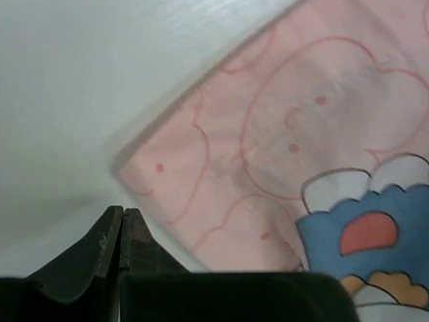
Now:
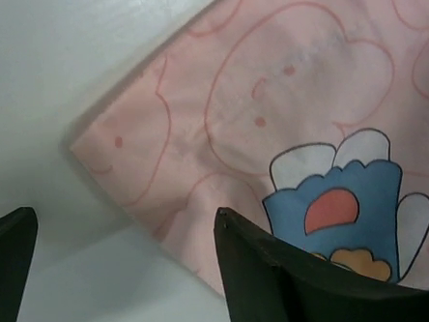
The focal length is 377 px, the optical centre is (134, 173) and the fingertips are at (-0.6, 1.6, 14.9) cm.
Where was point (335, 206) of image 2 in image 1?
[372, 229]
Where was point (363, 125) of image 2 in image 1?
[399, 150]
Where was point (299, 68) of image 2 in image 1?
[330, 97]
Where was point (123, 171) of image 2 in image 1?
[163, 193]
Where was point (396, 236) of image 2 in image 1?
out of view
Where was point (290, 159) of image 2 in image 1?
[322, 183]
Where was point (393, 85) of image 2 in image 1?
out of view
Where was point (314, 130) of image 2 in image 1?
[346, 156]
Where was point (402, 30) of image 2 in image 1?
out of view
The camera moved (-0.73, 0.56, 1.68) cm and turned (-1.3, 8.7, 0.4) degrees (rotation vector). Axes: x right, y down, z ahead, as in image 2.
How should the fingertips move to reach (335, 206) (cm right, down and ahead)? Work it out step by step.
In image 1: (372, 229)
Lens distortion: small
Corrected for the turn = (372, 229) rotated by (1.3, -8.7, -0.4) degrees = (298, 215)
Shift in x = 298 - 335 = -37 px
Pixels from centre = 298 - 134 = 164 px
Depth = (focal length * move right - pixels from centre * move ahead) / shift = (377 * (-0.73) - 164 * 1.68) / (-37) = (-275.21 - 275.52) / (-37) = -550.73 / (-37) = 14.9 cm
Right of the camera: about 8.1 cm
Down from the camera: about 1.3 cm
From the fingertips = (right, down, depth) - fingertips = (8.1, 1.3, 14.9) - (-0.6, 1.6, 14.9) = (8.7, -0.3, 0.0) cm
Between the fingers? no
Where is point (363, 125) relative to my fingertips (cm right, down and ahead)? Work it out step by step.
In image 1: (399, 150)
Lens distortion: small
Corrected for the turn = (399, 150) rotated by (1.3, -8.7, -0.4) degrees = (321, 142)
Shift in x = 321 - 363 = -42 px
Pixels from centre = 321 - 134 = 187 px
Depth = (focal length * move right - pixels from centre * move ahead) / shift = (377 * (-0.73) - 187 * 1.68) / (-42) = (-275.21 - 314.16) / (-42) = -589.37 / (-42) = 14.0 cm
Right of the camera: about 8.7 cm
Down from the camera: about -1.8 cm
From the fingertips = (right, down, depth) - fingertips = (8.7, -1.8, 14.0) - (-0.6, 1.6, 14.9) = (9.3, -3.4, -0.9) cm
Between the fingers? no
